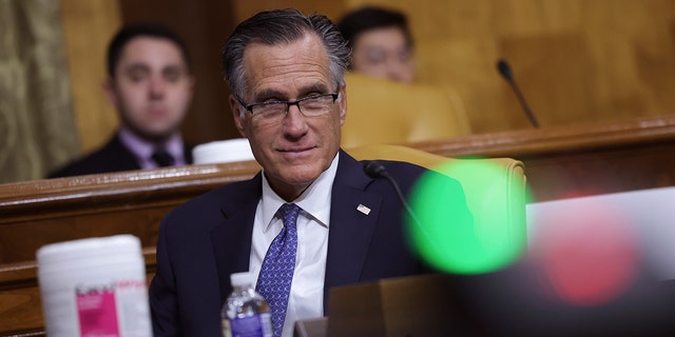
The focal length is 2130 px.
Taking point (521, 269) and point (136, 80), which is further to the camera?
point (136, 80)

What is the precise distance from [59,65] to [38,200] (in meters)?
4.60

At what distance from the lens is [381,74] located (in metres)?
8.85

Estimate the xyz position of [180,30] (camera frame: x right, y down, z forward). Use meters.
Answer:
(-0.78, -0.69, 10.59)

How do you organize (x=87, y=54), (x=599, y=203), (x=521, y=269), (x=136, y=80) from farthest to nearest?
(x=87, y=54) > (x=136, y=80) > (x=599, y=203) > (x=521, y=269)

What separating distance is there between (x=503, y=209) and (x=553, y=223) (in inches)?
5.7

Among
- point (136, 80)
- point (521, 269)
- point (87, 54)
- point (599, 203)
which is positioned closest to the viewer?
point (521, 269)

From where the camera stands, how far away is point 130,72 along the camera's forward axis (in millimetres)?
8617

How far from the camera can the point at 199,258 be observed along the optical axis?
4.24 meters

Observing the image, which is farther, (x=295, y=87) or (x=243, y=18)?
(x=243, y=18)

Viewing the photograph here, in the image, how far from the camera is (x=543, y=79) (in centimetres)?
1096

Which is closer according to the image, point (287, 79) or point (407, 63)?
point (287, 79)

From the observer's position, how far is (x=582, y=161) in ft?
18.4

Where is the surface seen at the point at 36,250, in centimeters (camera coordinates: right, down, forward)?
(-74, 20, 522)

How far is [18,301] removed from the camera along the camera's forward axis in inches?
201

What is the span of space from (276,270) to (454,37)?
6.88 meters

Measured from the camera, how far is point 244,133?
14.6ft

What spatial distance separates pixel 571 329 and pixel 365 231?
1.47m

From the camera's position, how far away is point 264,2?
386 inches

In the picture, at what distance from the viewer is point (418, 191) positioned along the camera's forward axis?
13.4ft

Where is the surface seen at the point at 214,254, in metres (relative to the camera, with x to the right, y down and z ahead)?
(-0.24, 0.17, 4.23)

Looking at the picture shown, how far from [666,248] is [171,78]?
5431mm

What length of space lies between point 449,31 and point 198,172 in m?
5.61
